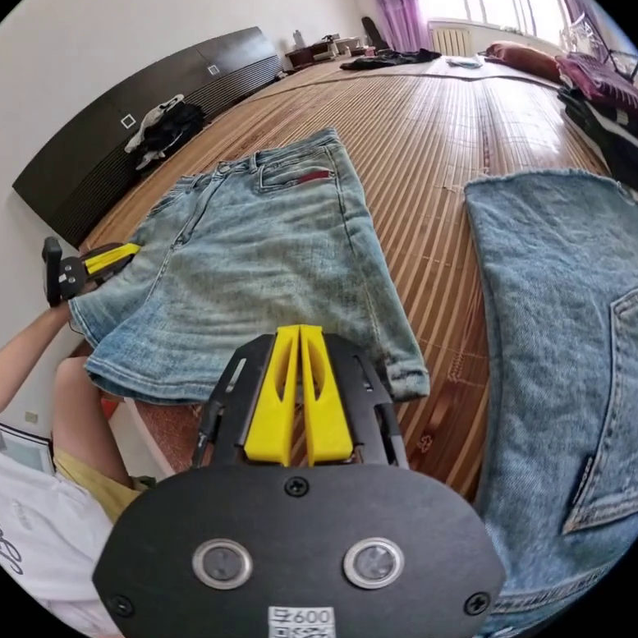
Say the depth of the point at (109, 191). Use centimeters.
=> Approximately 140cm.
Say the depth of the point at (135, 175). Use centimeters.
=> Approximately 152cm.
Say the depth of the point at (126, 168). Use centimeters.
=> Approximately 143cm.
